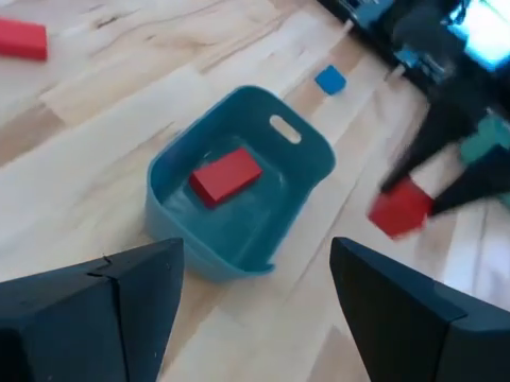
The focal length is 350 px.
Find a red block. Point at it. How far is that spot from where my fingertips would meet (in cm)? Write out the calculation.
Where the fingertips would meet: at (258, 254), depth: about 11.0 cm
Red block: at (225, 175), depth: about 29.0 cm
Forward = object depth - fingertip depth = 29.0 - 11.0 = 18.0 cm
Right of the fingertips: about -1.1 cm
Down from the fingertips: about -3.5 cm
Distance = sqrt(forward^2 + right^2 + down^2) = sqrt(18.0^2 + (-1.1)^2 + (-3.5)^2) = 18.4 cm
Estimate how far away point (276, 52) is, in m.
0.438
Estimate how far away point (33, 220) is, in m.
0.230
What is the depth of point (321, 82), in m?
0.442
